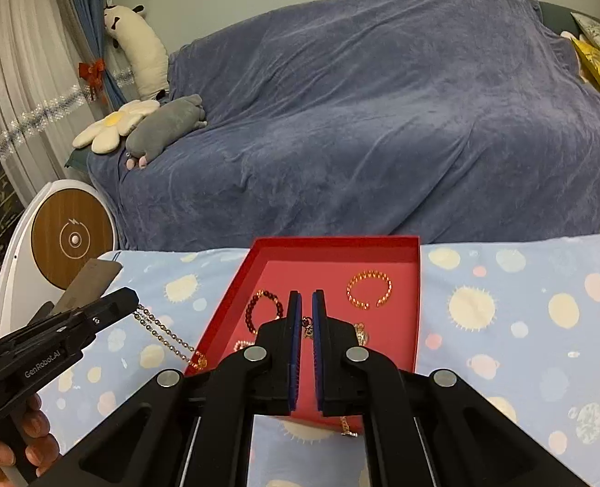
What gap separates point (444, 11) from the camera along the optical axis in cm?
79.2

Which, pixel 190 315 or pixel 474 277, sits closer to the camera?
pixel 474 277

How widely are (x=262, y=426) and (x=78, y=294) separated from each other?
1.733 ft

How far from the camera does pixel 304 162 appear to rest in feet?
2.651

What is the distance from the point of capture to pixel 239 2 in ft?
3.669

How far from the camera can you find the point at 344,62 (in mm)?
946

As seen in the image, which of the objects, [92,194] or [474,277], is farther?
[92,194]

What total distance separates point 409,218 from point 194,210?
0.754 m

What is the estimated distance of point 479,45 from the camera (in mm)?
770

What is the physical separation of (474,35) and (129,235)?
1.829 m

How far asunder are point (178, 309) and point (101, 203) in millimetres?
1021

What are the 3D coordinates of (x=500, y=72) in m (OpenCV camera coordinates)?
(0.773, -0.643, 0.727)

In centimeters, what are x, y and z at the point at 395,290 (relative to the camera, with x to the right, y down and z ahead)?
(12.3, 6.1, 34.7)

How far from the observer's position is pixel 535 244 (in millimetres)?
318

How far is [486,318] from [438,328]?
0.210 feet

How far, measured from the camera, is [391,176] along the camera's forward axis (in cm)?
74.2

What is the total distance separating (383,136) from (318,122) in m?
0.249

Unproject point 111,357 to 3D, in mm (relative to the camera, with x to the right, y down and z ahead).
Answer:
(-316, 197, 371)

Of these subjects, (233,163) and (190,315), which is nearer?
(190,315)

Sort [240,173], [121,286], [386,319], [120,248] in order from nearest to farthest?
[386,319]
[121,286]
[240,173]
[120,248]

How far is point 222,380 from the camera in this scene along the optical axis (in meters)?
0.069

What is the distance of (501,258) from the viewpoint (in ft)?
1.078

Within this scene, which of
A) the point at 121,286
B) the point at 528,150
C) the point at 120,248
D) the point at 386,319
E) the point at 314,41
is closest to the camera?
the point at 386,319
